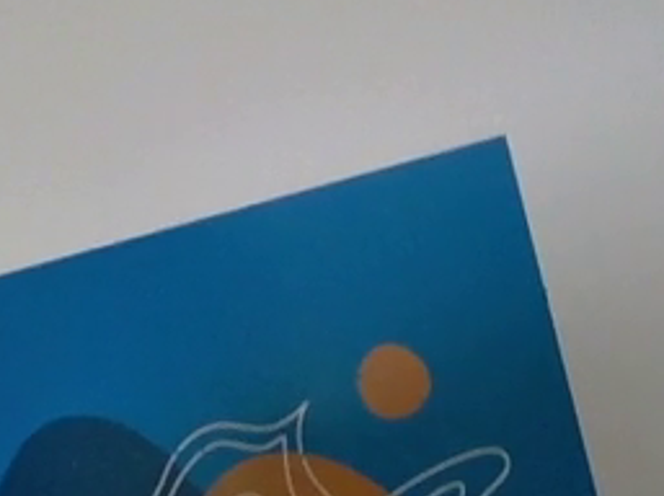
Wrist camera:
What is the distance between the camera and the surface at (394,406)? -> 0.481 m
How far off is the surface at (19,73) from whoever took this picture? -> 0.544 m
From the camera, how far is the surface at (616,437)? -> 0.447 m
